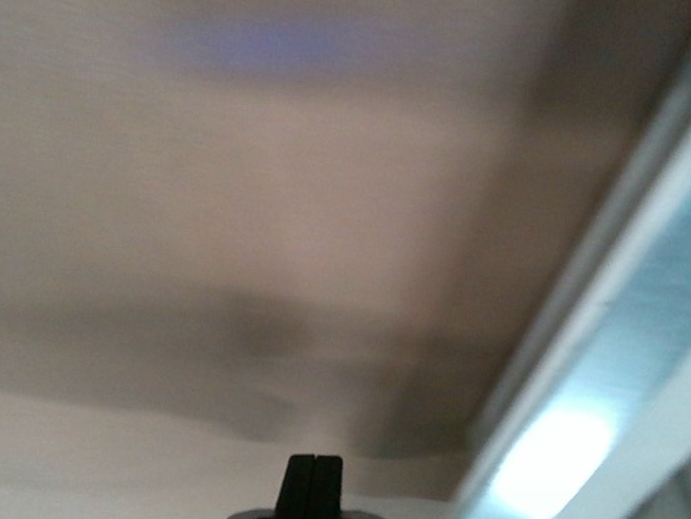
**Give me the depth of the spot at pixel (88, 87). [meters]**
0.110 meters

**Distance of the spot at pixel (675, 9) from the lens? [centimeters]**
9.8 centimeters

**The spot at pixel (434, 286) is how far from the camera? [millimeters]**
136 millimeters

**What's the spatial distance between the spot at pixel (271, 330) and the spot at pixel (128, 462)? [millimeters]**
82 millimeters

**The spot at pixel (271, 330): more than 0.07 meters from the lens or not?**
yes

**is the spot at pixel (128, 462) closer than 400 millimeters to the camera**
yes

